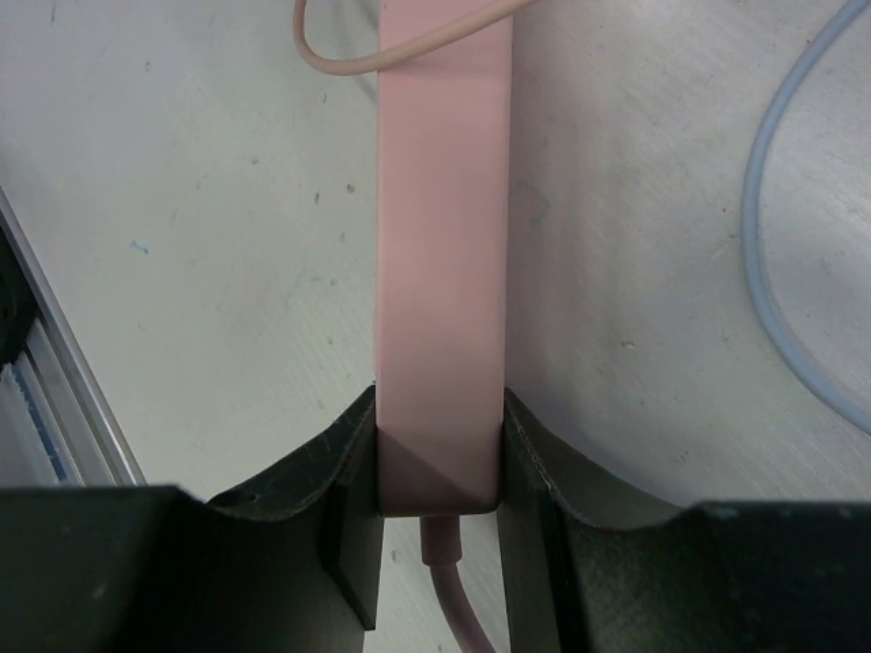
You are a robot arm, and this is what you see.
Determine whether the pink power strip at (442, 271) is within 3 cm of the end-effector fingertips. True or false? False
